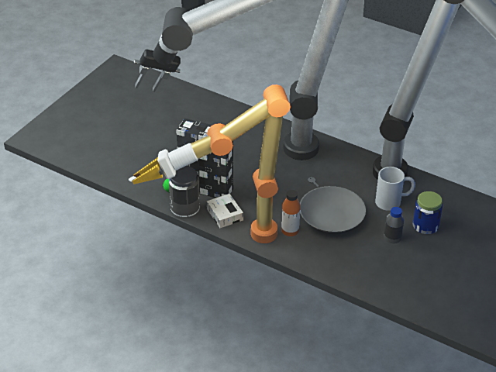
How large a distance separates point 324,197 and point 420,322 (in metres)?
0.500

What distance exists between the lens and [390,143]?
2923 mm

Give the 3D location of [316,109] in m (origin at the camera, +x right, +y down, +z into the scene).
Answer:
(0.196, -0.218, 2.954)

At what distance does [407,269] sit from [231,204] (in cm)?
51.7

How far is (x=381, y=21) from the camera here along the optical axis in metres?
4.938

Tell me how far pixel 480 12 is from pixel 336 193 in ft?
2.212

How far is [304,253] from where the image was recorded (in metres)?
2.786

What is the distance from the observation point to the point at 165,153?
2594 millimetres

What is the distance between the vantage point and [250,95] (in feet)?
14.795

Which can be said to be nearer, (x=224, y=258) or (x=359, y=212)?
(x=359, y=212)

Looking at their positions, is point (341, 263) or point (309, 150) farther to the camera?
point (309, 150)

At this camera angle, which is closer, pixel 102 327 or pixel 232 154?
pixel 232 154

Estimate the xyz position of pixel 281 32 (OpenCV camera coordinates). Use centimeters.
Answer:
(15.9, -72.7, 488.2)

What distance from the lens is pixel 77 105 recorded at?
128.65 inches

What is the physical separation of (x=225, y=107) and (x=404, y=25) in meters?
1.879

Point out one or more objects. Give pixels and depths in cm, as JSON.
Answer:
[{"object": "bowl", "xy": [332, 208], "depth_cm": 291.3}]

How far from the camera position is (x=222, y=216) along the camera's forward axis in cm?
284.7

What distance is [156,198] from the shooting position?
2947mm
